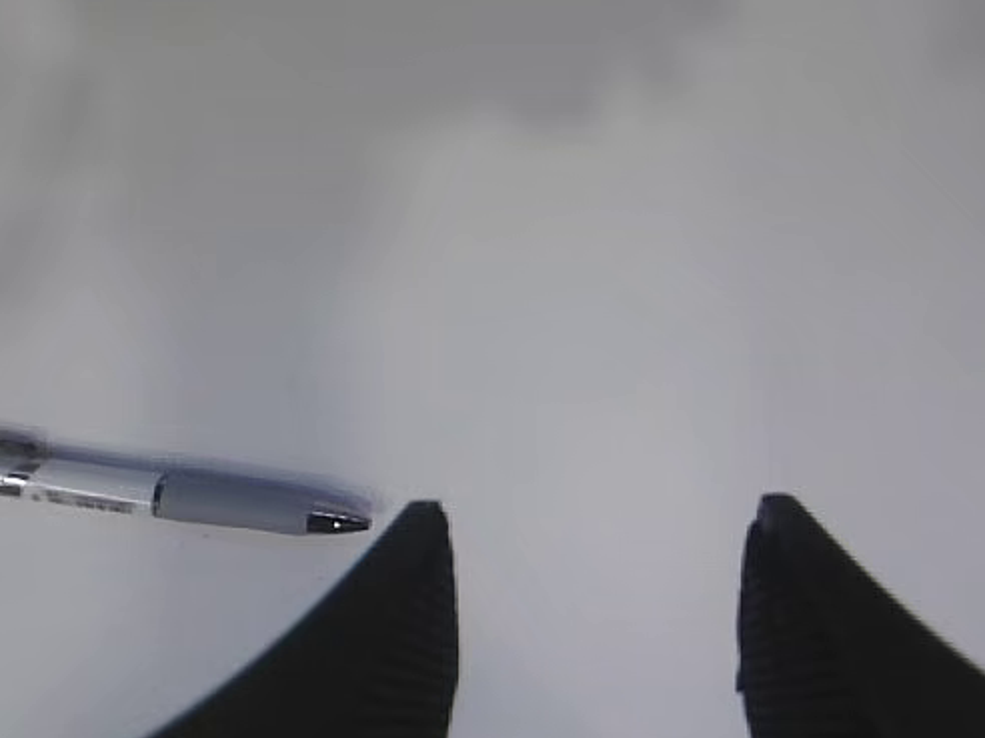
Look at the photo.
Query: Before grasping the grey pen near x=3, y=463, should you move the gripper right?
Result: no
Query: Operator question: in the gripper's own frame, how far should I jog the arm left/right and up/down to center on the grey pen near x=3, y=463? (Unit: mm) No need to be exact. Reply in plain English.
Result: Move the gripper 153 mm to the left and 68 mm down.
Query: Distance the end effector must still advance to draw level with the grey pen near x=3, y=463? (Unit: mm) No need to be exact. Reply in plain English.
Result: 125 mm more.
